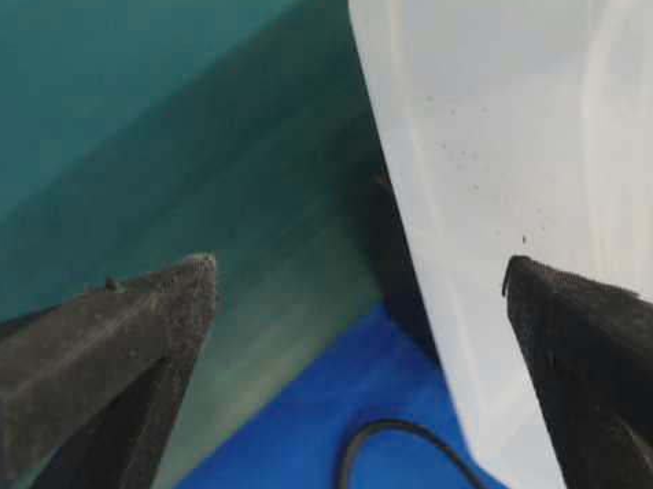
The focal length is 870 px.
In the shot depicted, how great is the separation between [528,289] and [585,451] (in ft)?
0.11

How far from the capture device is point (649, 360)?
103 millimetres

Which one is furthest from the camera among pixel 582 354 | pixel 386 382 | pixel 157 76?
pixel 386 382

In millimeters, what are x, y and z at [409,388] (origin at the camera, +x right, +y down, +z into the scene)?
(33, 57, 344)

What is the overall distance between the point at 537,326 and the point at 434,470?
0.19 meters

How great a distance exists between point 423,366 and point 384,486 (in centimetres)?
5.2

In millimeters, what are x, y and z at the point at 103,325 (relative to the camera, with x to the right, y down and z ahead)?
(-30, 11, 118)

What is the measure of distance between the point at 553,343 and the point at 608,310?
0.02m

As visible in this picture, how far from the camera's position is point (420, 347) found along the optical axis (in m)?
0.35

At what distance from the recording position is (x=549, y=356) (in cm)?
14.3

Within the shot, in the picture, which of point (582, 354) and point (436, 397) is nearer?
point (582, 354)

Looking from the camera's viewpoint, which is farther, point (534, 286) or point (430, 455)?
point (430, 455)

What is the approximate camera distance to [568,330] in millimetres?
131

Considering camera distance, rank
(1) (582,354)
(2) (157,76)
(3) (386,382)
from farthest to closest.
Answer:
(3) (386,382) > (2) (157,76) > (1) (582,354)

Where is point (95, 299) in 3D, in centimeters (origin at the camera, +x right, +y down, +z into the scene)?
(-3.5, 0.8, 13.2)

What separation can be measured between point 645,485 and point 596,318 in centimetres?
2.6

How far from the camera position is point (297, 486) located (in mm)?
326

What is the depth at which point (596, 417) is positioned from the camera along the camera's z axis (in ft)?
0.44

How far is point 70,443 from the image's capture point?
13.2 centimetres

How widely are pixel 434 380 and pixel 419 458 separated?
0.03m

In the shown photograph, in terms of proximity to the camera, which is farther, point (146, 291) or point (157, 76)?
point (157, 76)

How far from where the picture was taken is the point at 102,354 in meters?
0.11

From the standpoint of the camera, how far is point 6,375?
0.10 metres
